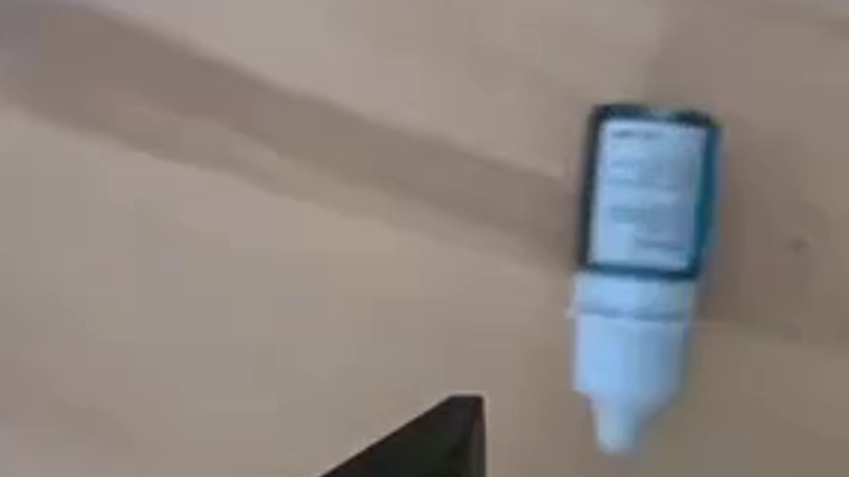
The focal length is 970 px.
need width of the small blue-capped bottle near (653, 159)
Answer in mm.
Looks like 17 mm.
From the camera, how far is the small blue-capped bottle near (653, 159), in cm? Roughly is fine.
13 cm from the camera.
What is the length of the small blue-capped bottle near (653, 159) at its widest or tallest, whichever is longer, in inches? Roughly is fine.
Looks like 2 in.
